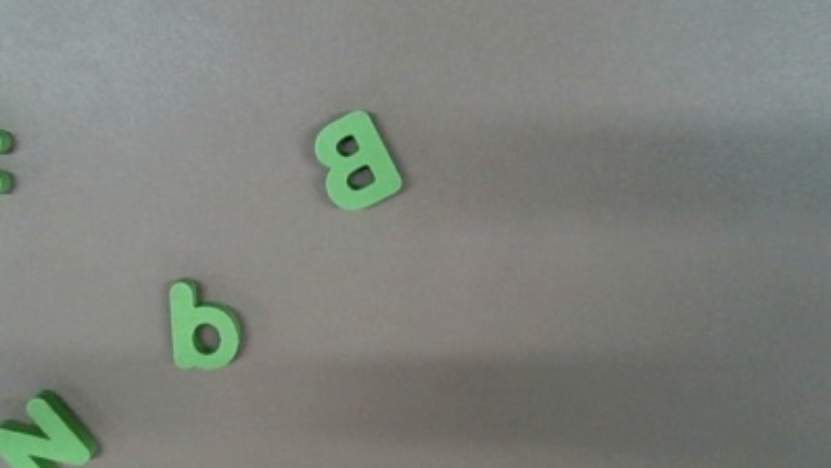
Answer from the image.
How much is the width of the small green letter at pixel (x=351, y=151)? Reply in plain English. I'd put it at 2.2cm.
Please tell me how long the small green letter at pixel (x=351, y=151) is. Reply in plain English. Estimated 3.1cm.
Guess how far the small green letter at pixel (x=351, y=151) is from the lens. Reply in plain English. Roughly 28.5cm.
